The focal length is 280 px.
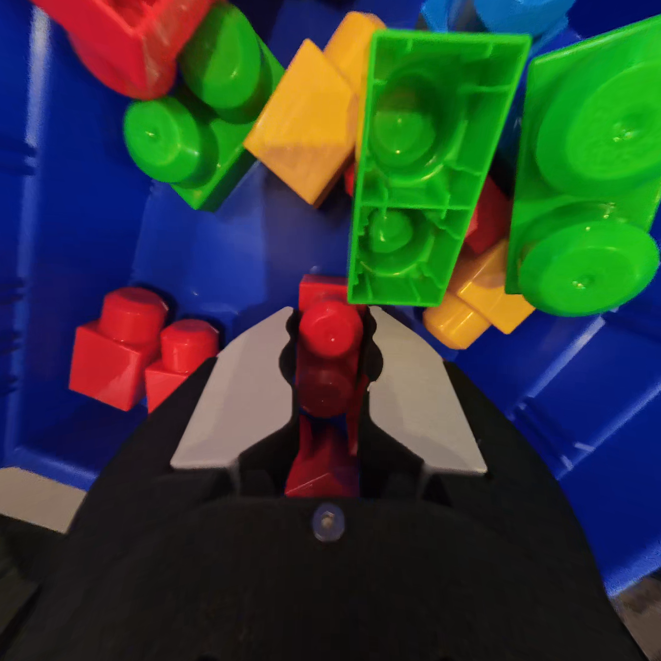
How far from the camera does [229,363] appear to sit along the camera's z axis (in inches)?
3.56

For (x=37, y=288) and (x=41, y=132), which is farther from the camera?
(x=37, y=288)

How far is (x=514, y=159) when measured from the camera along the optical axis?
93 mm

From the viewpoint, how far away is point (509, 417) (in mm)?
116

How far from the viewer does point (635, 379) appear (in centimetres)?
8.4

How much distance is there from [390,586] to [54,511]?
0.313m

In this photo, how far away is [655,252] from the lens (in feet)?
0.208

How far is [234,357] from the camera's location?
0.093 m

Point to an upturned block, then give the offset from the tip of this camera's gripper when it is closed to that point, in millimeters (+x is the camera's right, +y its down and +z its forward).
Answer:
(422, 171), offset (27, -37, -62)

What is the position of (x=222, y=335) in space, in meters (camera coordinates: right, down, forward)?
(-0.063, 0.003, 0.162)

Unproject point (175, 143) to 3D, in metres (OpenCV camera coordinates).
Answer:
(-0.052, -0.063, 0.093)

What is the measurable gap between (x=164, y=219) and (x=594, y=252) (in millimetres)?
167

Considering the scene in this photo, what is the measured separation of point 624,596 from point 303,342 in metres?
2.329

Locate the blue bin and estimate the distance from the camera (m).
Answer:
[90,221], 0.115 m

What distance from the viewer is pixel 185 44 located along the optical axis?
83 mm

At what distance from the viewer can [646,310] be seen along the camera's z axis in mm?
89

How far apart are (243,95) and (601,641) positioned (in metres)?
0.149

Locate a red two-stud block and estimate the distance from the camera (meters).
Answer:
[328, 343], 0.112 meters

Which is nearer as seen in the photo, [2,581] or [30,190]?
[30,190]

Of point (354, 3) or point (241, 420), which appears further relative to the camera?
point (354, 3)
